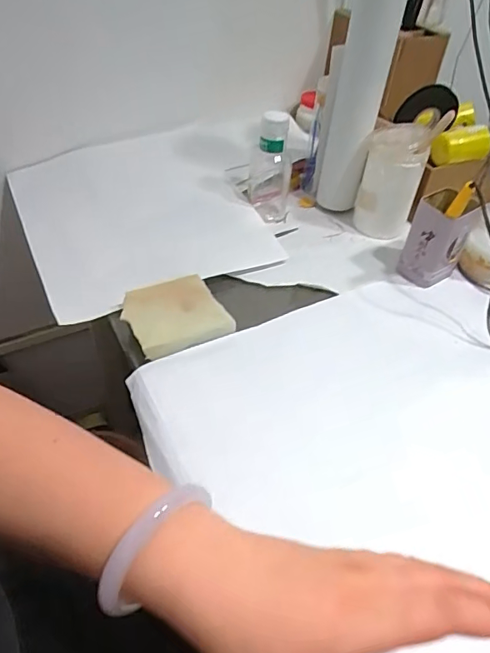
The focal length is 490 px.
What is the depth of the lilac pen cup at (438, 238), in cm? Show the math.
Edge pixels: (455, 191), (410, 282)
True size ≈ 13.9 cm
Size in pixels = √((455 − 410)² + (282 − 191)²) = 102 px
Distance = focal length × true size / size in pixels = 490 × 13.9 / 102 = 66.8 cm
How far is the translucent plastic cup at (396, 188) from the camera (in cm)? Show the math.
Edge pixels: (404, 124), (377, 239)
True size ≈ 18.0 cm
Size in pixels = √((404 − 377)² + (239 − 124)²) = 118 px
Distance = focal length × true size / size in pixels = 490 × 18.0 / 118 = 74.7 cm
